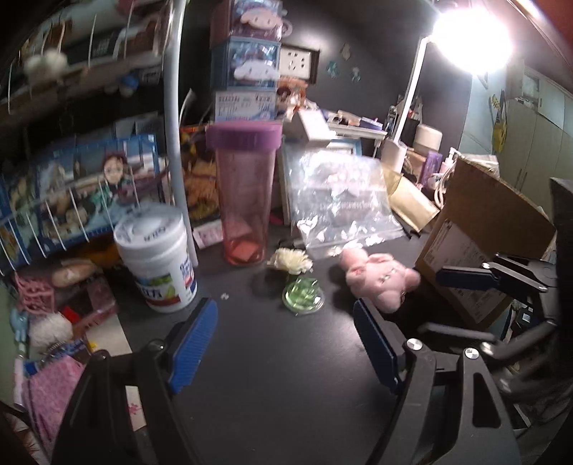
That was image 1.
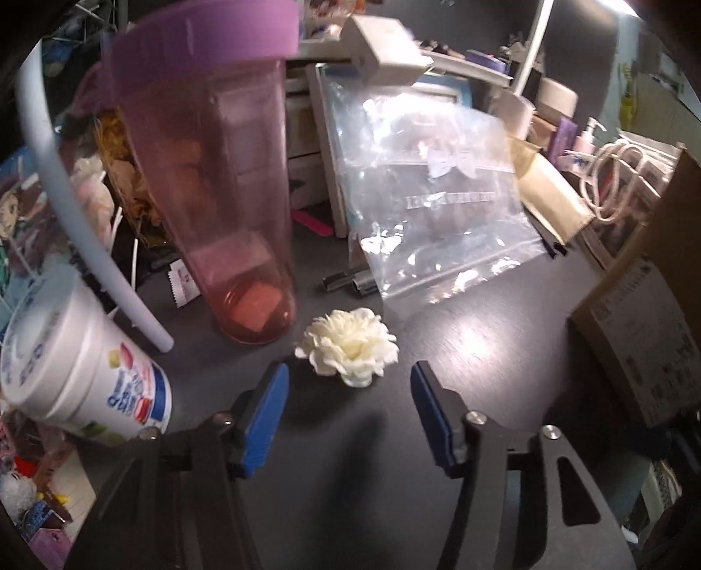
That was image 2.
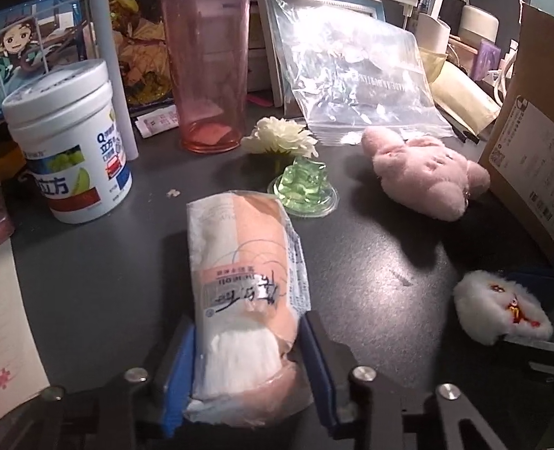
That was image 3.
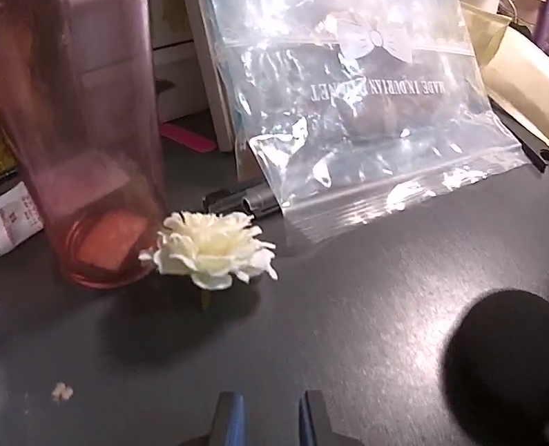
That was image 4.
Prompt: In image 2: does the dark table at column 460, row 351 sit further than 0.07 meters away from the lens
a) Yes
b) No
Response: a

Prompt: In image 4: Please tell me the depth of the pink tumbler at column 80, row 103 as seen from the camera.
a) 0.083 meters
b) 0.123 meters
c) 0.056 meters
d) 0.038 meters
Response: b

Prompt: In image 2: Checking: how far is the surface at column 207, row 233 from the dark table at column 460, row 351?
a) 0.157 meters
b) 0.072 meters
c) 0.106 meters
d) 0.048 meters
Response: a

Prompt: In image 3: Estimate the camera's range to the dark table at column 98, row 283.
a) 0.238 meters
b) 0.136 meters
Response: b

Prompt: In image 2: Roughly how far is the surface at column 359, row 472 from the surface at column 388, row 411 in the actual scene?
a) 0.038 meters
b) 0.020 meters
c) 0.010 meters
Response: a

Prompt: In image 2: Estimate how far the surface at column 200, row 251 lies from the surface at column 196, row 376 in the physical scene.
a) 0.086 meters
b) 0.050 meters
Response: a

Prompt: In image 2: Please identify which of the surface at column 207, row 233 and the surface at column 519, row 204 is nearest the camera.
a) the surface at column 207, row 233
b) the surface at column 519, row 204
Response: a

